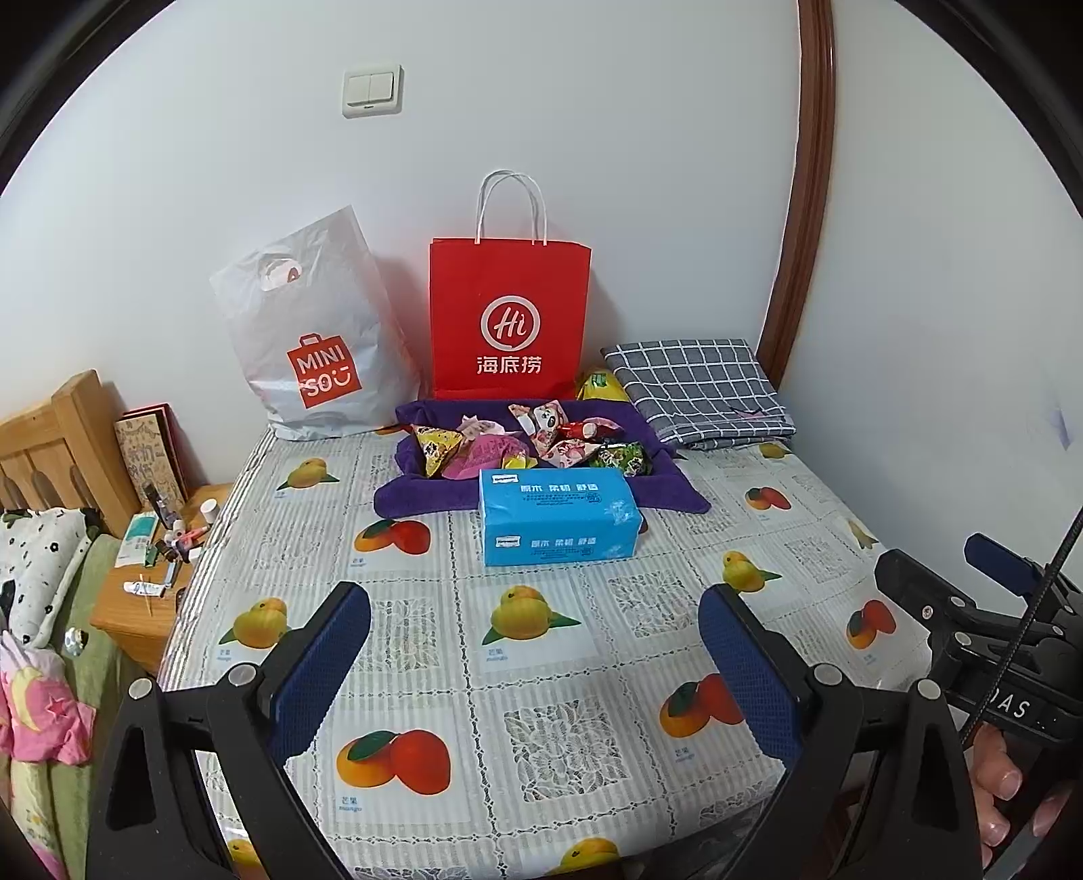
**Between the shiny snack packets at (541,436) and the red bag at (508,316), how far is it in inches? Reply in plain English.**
That's roughly 7.0 in.

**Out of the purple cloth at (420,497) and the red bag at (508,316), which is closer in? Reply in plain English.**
The purple cloth is in front.

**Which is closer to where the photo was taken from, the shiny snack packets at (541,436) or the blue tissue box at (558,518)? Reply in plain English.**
The blue tissue box is closer to the camera.

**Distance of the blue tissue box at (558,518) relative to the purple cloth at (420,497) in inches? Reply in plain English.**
Somewhere around 6.3 in.

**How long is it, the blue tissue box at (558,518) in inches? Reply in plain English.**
It measures roughly 6.0 in.

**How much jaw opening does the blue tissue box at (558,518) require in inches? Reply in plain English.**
About 3.9 in across.

